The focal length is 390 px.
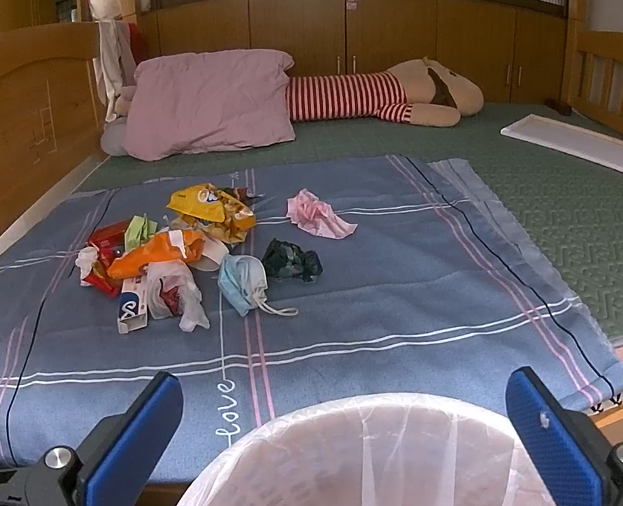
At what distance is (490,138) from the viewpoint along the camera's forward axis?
104.2 cm

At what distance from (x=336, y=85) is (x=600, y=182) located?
860 millimetres

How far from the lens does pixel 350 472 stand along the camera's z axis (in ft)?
0.92

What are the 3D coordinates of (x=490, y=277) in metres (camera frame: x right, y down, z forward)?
(0.244, 0.032, 0.496)

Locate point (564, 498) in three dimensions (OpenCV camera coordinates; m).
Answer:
(0.056, 0.056, 0.062)

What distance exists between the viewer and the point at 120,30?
1.13 m

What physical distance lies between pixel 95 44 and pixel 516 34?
1.68 meters

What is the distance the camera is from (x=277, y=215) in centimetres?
68.4

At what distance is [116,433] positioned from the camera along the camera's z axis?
78 mm

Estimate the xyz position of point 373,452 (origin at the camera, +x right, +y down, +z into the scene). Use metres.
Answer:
(0.045, 0.154, 0.271)

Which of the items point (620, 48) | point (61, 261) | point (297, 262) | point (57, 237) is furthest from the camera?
point (620, 48)

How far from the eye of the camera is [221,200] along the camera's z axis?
1.750ft

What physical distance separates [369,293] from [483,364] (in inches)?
6.74

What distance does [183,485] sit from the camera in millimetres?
298

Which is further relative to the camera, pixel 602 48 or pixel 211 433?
pixel 602 48

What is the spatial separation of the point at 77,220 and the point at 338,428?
73.7 centimetres

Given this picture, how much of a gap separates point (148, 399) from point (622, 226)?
2.716ft

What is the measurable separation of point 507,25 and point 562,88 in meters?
0.42

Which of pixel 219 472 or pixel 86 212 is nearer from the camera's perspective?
pixel 219 472

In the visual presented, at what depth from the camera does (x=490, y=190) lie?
28.57 inches

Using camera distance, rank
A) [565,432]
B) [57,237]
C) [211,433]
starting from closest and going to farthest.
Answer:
[565,432], [211,433], [57,237]

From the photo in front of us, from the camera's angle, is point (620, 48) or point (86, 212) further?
point (620, 48)

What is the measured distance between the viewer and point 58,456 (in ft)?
0.21
